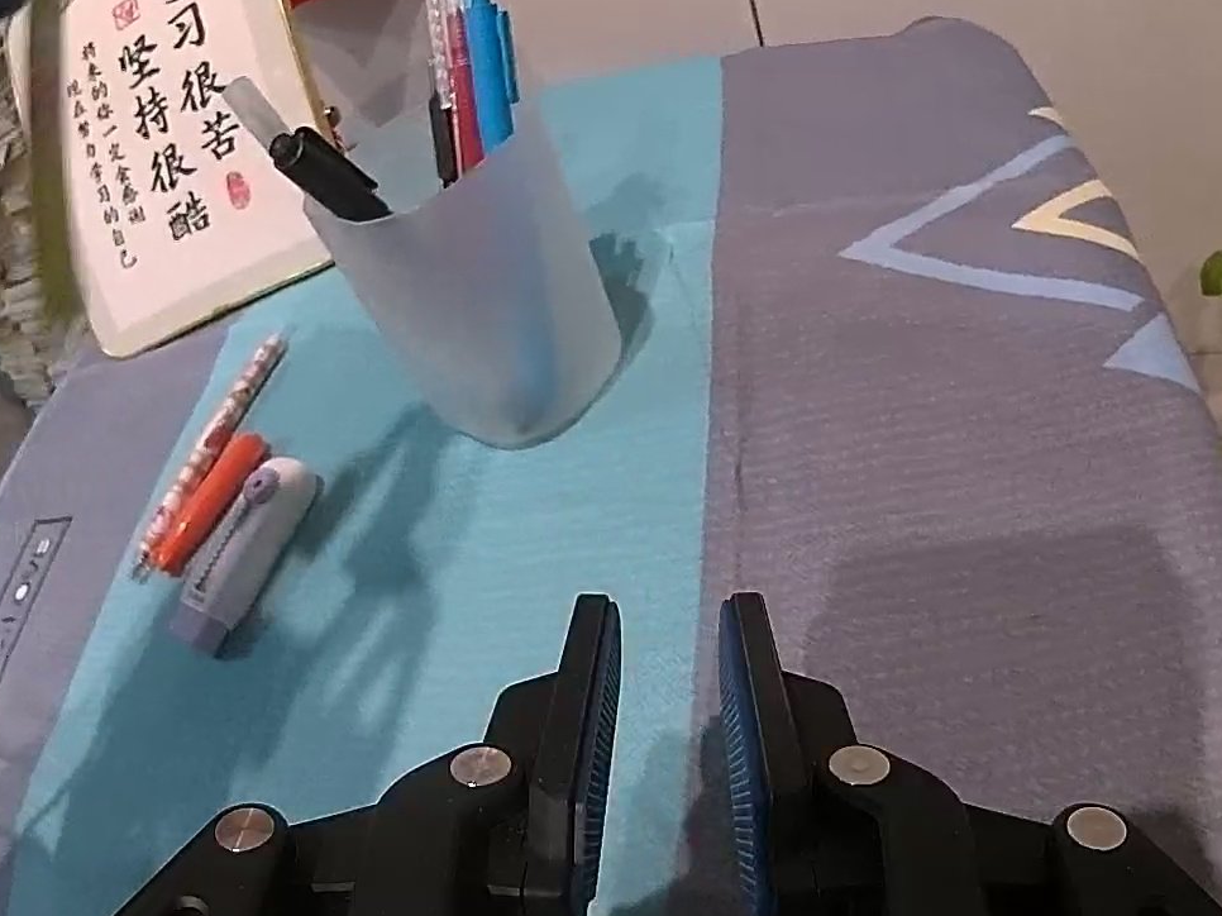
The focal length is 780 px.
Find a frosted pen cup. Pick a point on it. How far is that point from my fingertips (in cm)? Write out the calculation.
Where the fingertips would meet: at (679, 627), depth ≈ 12.9 cm
Frosted pen cup: at (491, 309), depth ≈ 21.3 cm
Forward = object depth − fingertip depth = 21.3 − 12.9 = 8.4 cm
Right of the fingertips ≈ -5.2 cm
Down from the fingertips ≈ -6.6 cm
Total distance = √(forward² + right² + down²) = √(8.4² + (-5.2)² + (-6.6)²) = 11.9 cm
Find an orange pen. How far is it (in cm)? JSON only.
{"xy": [206, 505], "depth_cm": 26.2}
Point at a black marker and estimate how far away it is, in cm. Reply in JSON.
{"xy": [327, 172], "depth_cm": 16.9}
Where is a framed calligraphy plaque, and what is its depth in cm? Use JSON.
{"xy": [172, 120], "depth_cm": 33.4}
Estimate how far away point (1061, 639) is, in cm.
16.5
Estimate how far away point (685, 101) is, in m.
0.393
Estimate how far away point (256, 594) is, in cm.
23.5
